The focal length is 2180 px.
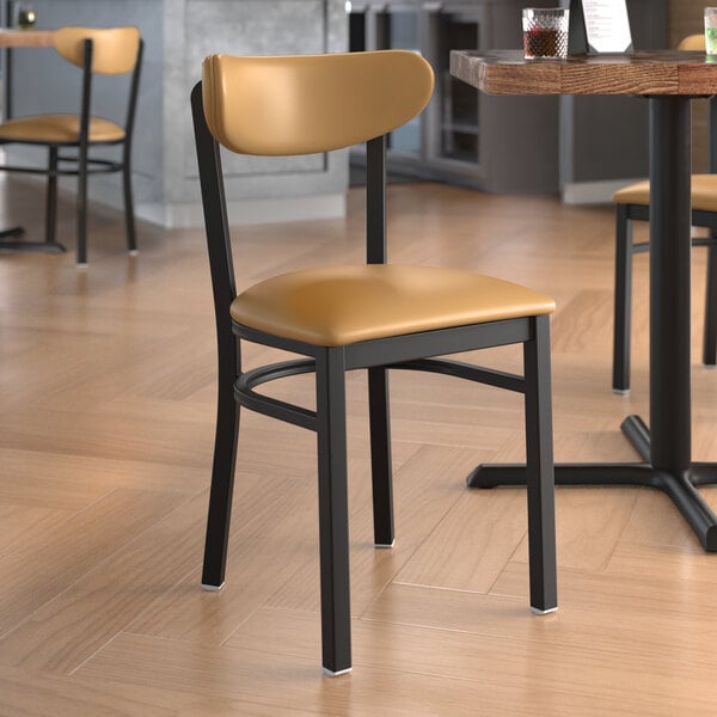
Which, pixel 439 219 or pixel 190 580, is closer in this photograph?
pixel 190 580

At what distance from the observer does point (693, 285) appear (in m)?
6.95

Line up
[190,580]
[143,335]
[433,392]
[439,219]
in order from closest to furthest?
[190,580], [433,392], [143,335], [439,219]

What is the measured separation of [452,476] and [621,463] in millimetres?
322

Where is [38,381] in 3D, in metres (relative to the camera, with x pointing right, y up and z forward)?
(-0.77, -0.06, 5.25)

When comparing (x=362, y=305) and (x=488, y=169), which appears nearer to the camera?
(x=362, y=305)

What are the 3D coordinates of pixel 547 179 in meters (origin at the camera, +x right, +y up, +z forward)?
(0.94, 0.89, 10.81)

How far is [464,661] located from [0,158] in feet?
34.2

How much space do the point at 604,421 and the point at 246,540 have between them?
4.26 ft

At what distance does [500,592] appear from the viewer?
3295 mm

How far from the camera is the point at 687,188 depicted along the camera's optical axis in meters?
3.81

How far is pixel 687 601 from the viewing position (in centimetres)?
323

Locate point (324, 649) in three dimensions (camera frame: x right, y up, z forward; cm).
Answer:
(-4, -38, 287)

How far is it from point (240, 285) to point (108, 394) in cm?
211

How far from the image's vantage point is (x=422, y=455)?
14.3 ft

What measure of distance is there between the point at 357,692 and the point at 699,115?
7554 mm

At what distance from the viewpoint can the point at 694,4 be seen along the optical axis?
998 cm

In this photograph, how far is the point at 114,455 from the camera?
4.36 m

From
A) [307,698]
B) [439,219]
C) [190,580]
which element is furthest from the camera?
[439,219]

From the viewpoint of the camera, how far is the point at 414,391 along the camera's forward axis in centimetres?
512

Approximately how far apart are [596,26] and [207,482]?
1.11 metres

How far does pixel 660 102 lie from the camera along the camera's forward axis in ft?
12.4

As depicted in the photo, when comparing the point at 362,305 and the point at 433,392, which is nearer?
the point at 362,305
